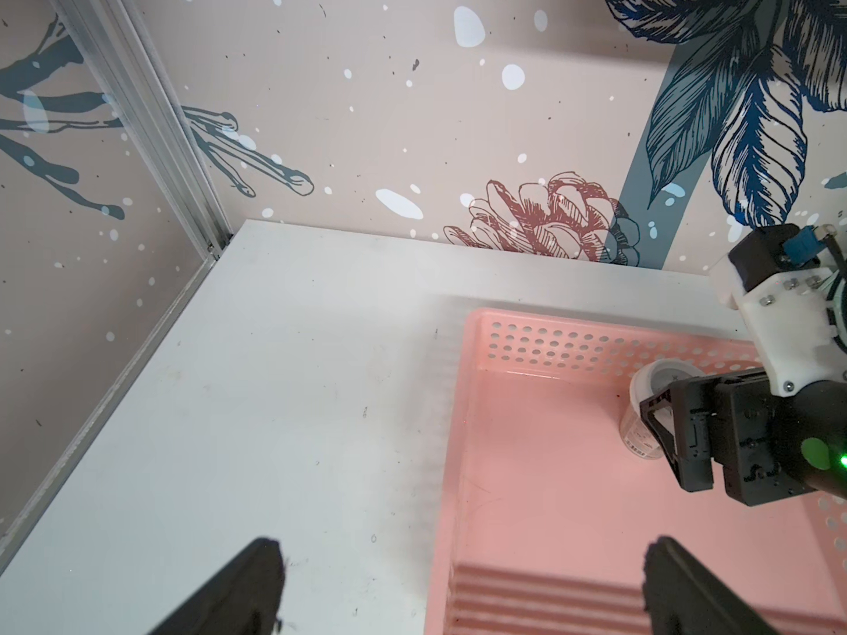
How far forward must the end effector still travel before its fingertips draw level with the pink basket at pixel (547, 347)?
279 millimetres
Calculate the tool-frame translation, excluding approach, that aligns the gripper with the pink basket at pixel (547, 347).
Right: 82 millimetres, down: 104 millimetres
